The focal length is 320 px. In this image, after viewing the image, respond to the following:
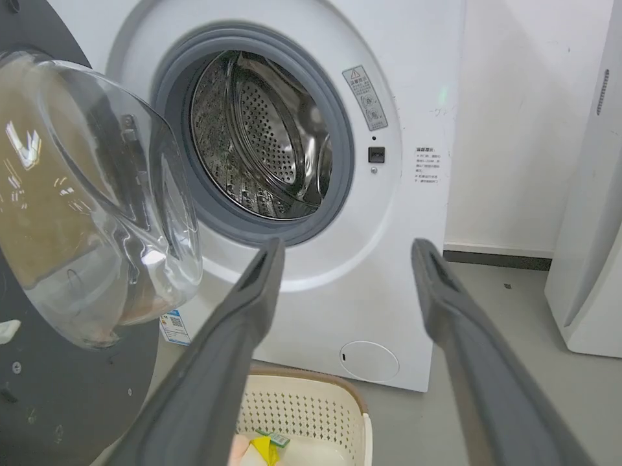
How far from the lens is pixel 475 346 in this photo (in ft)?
0.23

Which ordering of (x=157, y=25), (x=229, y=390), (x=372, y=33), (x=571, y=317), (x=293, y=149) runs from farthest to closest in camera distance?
(x=293, y=149) → (x=571, y=317) → (x=157, y=25) → (x=372, y=33) → (x=229, y=390)

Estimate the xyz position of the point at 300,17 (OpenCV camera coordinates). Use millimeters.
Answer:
(-13, -260, 381)

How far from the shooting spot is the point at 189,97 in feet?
1.80

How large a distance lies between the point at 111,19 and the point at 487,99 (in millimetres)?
763

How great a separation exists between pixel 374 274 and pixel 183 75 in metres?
0.41

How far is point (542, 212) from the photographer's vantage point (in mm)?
809

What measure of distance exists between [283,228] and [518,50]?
66.6 cm

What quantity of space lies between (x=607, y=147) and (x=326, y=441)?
708 mm

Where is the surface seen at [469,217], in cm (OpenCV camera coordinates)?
(46.2, -4.5, 88.8)

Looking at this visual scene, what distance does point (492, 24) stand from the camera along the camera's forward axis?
2.171 ft

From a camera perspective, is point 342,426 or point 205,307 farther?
point 205,307

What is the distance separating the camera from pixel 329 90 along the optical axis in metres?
0.41

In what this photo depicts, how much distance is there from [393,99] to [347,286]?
29.5 cm

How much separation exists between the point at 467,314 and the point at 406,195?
1.181 ft

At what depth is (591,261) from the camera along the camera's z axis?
1.826 ft

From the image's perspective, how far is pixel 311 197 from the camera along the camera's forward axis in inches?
35.72

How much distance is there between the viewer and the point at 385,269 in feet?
1.59

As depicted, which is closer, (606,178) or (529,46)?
(606,178)

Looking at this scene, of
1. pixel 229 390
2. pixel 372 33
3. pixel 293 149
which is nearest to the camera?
pixel 229 390

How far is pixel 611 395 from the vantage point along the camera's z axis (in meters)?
0.54

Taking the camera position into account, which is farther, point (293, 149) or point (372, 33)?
point (293, 149)

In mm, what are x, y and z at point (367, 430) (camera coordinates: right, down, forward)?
(74, 258, 411)
